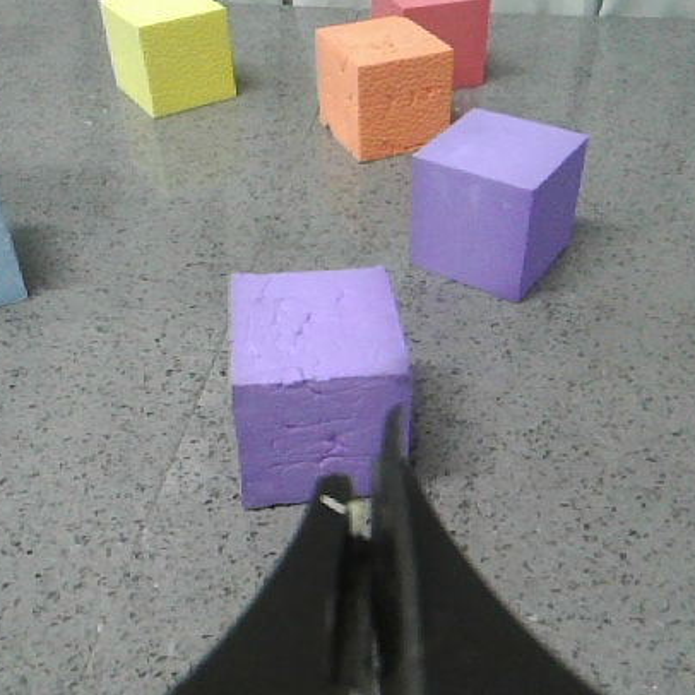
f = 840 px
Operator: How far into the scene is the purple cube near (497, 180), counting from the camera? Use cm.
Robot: about 35.9 centimeters
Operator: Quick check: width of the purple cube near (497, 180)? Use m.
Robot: about 0.081 meters
